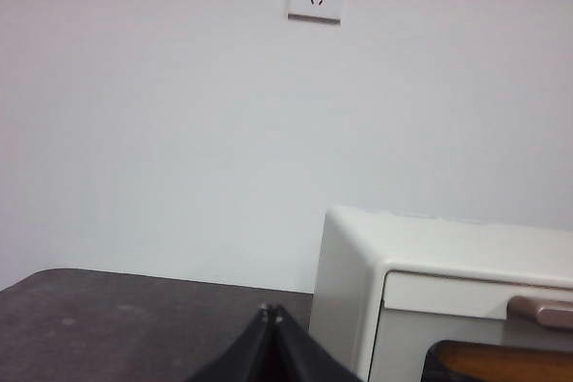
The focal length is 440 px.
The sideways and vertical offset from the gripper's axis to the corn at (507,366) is 0.17 metres right and 0.13 metres down.
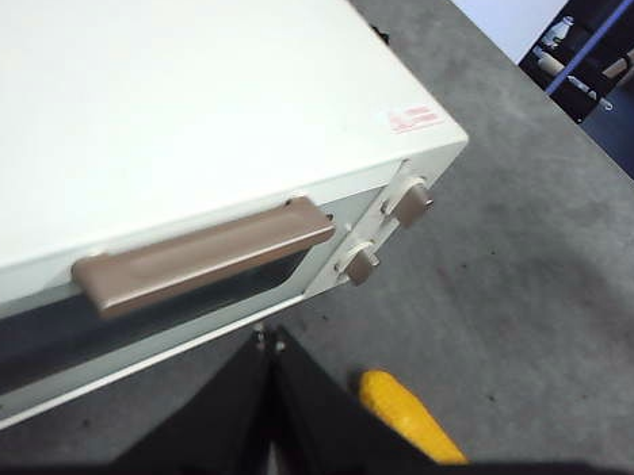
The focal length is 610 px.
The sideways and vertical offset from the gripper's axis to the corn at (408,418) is 0.10 metres right and 0.23 metres down.
